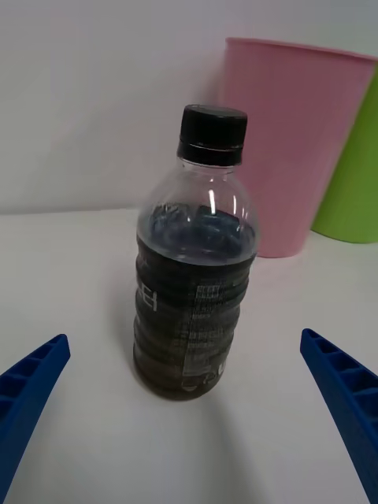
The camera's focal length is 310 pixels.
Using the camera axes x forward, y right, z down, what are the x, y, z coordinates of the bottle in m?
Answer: [0.148, 0.004, -0.004]
